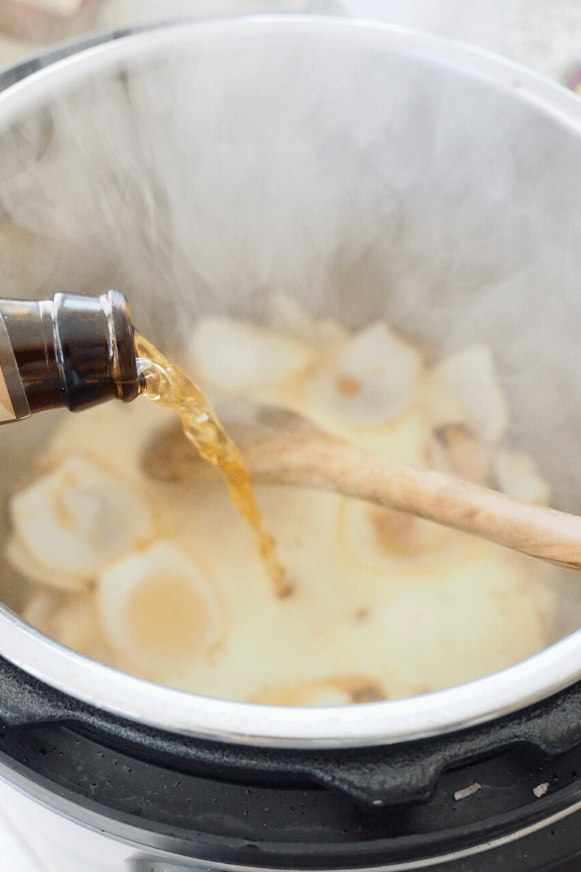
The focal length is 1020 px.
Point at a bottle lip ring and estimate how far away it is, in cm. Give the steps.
Location: (121, 345)
Endpoints: (112, 288), (129, 401)
Span in pixels = sqrt((129 - 112)**2 + (401 - 288)**2) = 114 px
Actual span ~ 2.7 cm
Depth = focal length * actual span / span in pixels = 1020 * 2.7 / 114 = 24.2 cm
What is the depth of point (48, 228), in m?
0.361
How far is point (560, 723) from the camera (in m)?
0.227
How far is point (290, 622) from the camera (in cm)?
34.6
